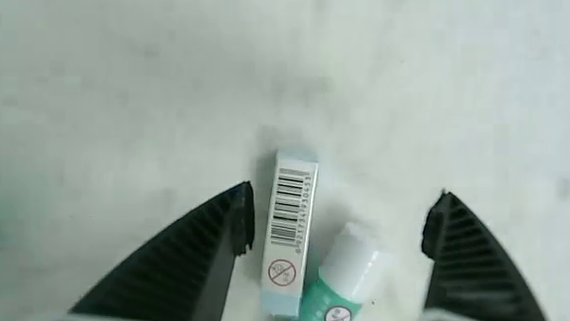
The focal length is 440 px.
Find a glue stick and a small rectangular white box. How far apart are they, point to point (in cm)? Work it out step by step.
Glue stick: at (332, 306), depth: about 16.6 cm
Small rectangular white box: at (289, 234), depth: about 16.8 cm
Offset in the image plane: about 3.1 cm
Depth offset = 16.8 - 16.6 = 0.2 cm
Distance = sqrt(offset in the image plane^2 + depth offset^2) = sqrt(3.1^2 + 0.2^2) = 3.1 cm
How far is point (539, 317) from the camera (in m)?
0.08
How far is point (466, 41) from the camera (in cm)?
16.7
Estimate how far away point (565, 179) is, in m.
0.17
